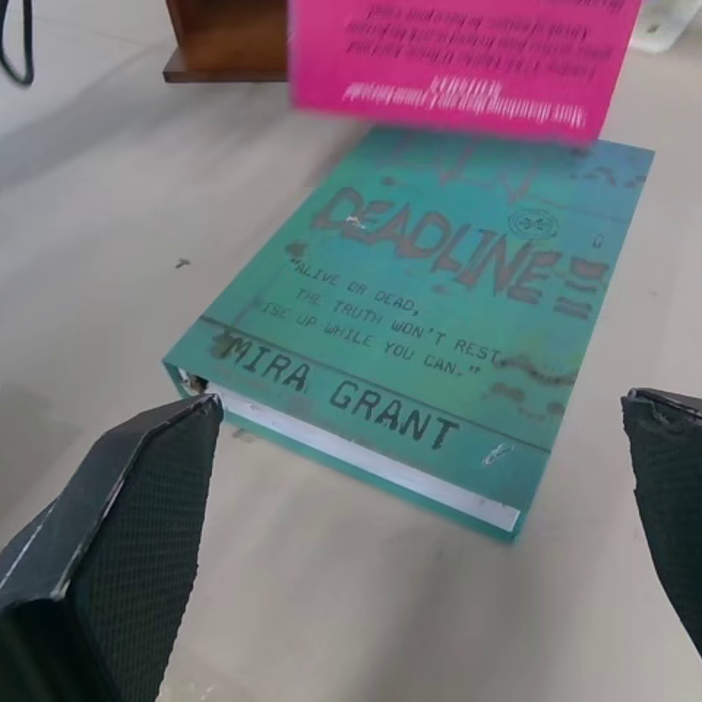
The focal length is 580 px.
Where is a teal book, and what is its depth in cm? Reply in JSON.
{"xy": [399, 340], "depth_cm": 25.2}
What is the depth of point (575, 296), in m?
0.257
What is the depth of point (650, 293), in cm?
29.0
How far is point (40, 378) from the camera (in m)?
0.293
